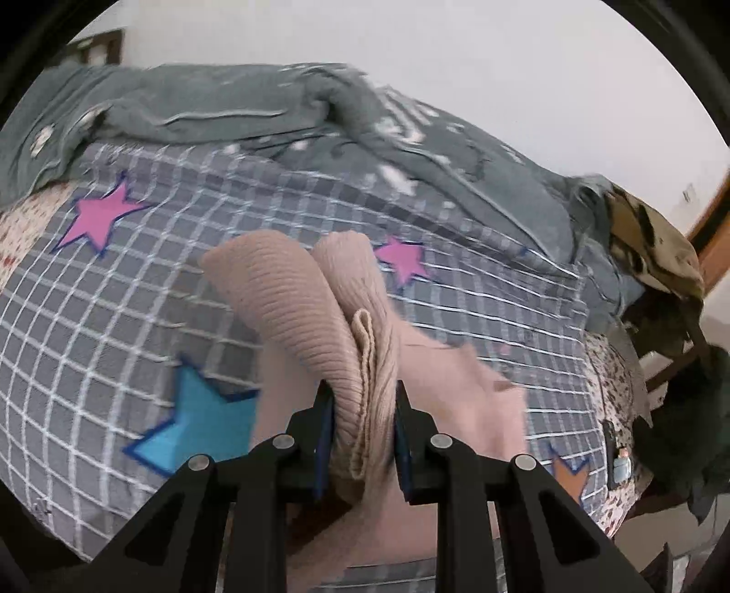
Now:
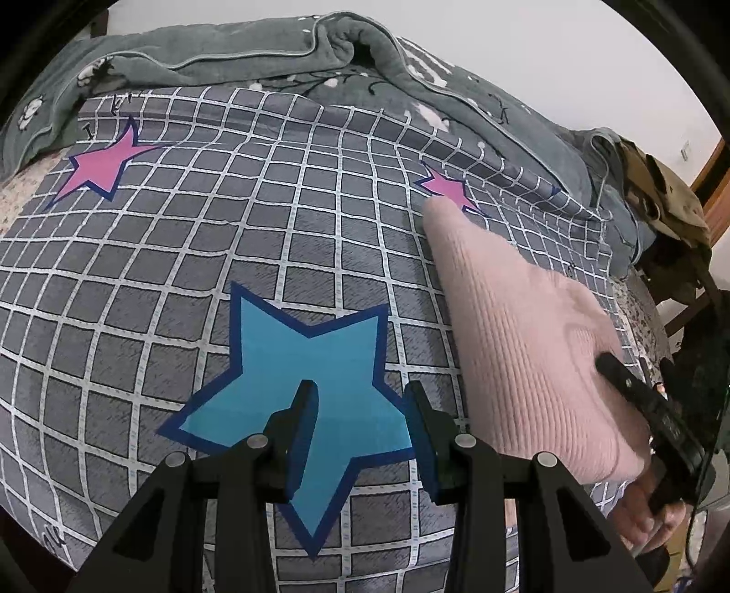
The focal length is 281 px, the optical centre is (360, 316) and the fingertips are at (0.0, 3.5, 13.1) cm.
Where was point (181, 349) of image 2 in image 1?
[141, 398]
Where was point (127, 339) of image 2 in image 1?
[106, 384]
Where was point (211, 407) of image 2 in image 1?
[158, 441]
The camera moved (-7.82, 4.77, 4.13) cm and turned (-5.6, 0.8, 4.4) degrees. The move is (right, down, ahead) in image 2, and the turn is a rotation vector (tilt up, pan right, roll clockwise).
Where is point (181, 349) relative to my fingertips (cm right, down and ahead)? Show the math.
Same point in image 1: (141, 398)
Lens distortion: too large to triangulate
Depth by eye ≈ 14.4 cm
Right of the camera ≈ -10.8 cm
Down from the camera ≈ 1.9 cm
Offset = (right, down, depth) - fingertips = (-10.8, 1.9, 14.4) - (0.0, 3.5, 13.1) = (-10.8, -1.6, 1.3) cm
Would the fingertips close on that exact spot? no
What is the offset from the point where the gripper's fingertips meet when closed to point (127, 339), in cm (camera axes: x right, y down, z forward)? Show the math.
Same point in image 1: (106, 384)
Lens distortion: too large to triangulate
Depth by eye ≈ 13.2 cm
Right of the camera ≈ -14.7 cm
Down from the camera ≈ 1.4 cm
Offset = (right, down, depth) - fingertips = (-14.7, 1.4, 13.2) - (0.0, 3.5, 13.1) = (-14.7, -2.1, 0.1) cm
Would the fingertips close on that exact spot? no
